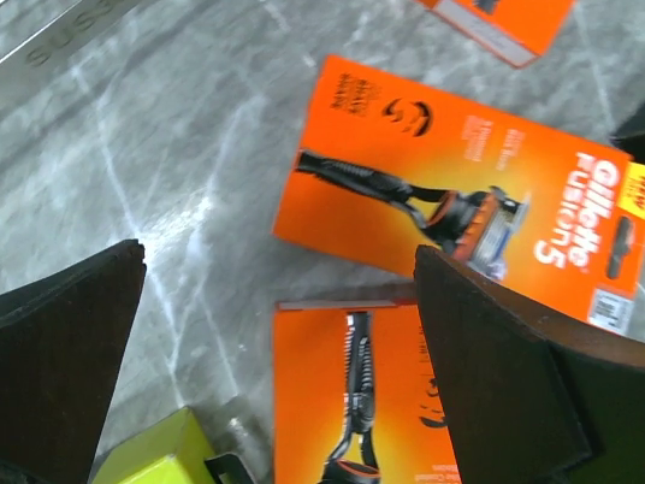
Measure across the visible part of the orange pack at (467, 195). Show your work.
True size ≈ 20.0 cm
Edges: (300, 145), (643, 249)
Apparent size = √((643 - 300)² + (249 - 145)²) = 358 px
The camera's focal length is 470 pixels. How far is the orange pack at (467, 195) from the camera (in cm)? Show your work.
Depth = focal length × true size / apparent size = 470 × 20.0 / 358 = 26.3 cm
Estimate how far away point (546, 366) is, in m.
0.070
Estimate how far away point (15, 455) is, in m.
0.083
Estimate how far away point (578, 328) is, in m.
0.083
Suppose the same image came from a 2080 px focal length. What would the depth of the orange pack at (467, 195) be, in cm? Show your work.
Depth = focal length × true size / apparent size = 2080 × 20.0 / 358 = 116.2 cm
